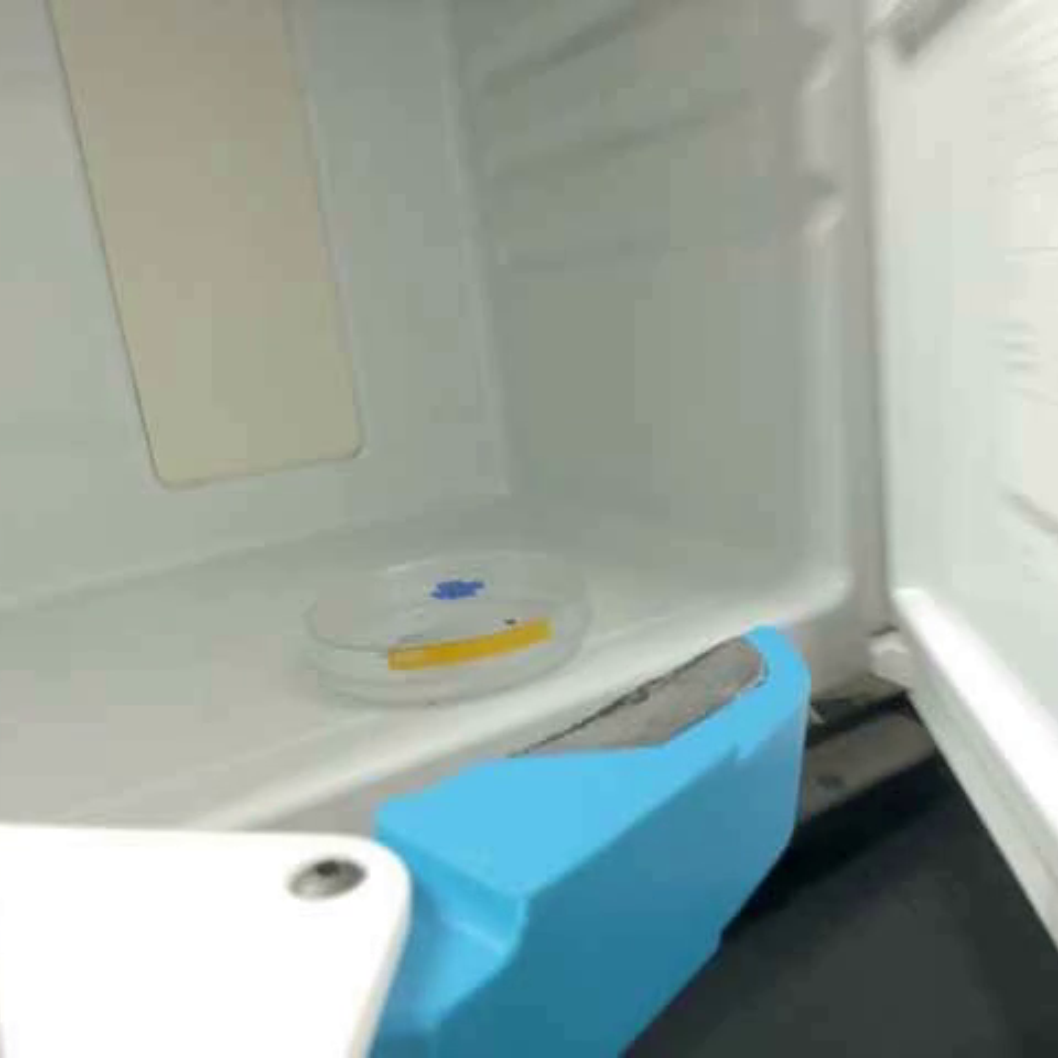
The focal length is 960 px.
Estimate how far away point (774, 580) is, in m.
0.376
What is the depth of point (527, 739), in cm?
29.4
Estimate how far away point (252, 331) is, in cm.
51.5
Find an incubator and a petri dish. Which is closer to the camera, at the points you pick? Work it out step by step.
Incubator: pixel (657, 331), depth ≈ 41.3 cm
Petri dish: pixel (448, 629), depth ≈ 37.6 cm
Depths: 37.6 < 41.3
Answer: petri dish
